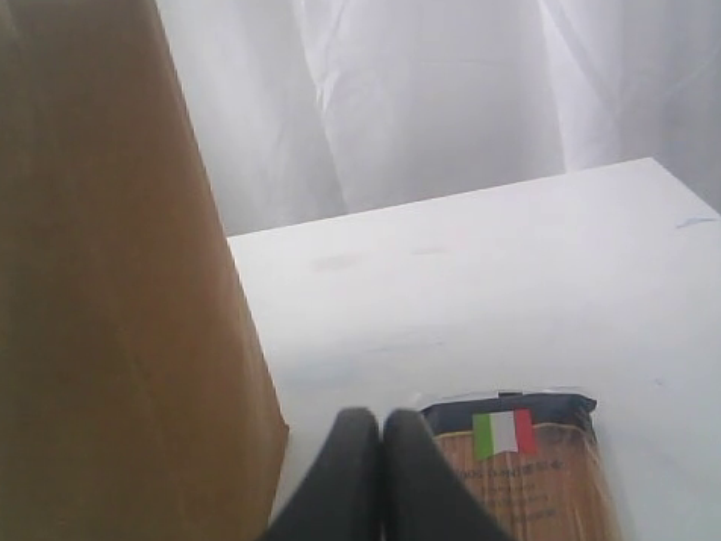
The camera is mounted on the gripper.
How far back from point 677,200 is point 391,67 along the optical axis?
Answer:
13.1cm.
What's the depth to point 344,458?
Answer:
9.6cm.
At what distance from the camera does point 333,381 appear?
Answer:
48.4cm.
